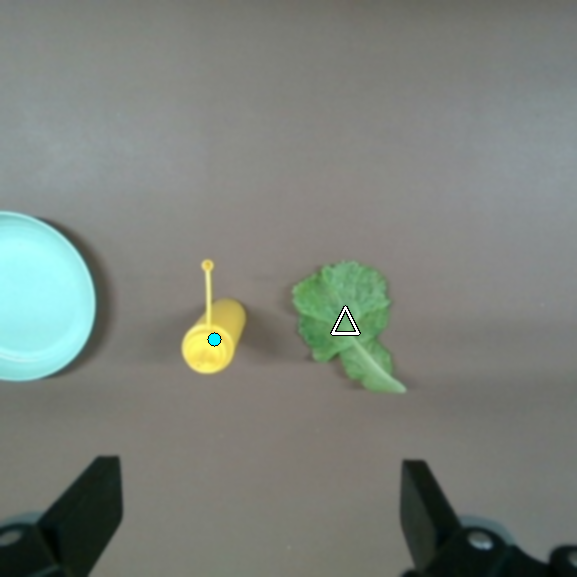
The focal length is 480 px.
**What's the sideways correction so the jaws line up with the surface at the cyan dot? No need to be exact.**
Best guess: 6 centimeters to the left.

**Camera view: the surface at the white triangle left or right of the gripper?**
right

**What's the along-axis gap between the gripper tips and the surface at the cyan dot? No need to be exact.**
26 centimeters along the approach axis.

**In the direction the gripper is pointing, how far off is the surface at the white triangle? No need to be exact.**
Approximately 39 centimeters.

